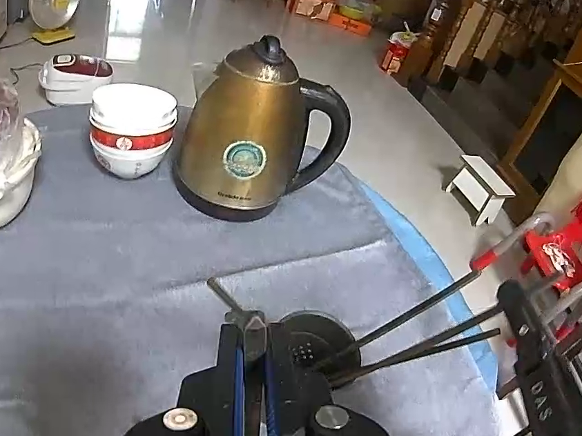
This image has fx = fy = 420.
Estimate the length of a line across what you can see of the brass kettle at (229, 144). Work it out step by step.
Physical size ≈ 23.0 cm
Endpoints: (176, 184), (315, 82)
Size in the image = √((315 − 176)² + (184 − 82)²) = 172 px
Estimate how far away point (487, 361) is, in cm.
48.3
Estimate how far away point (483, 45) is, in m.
2.76
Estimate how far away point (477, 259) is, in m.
1.61
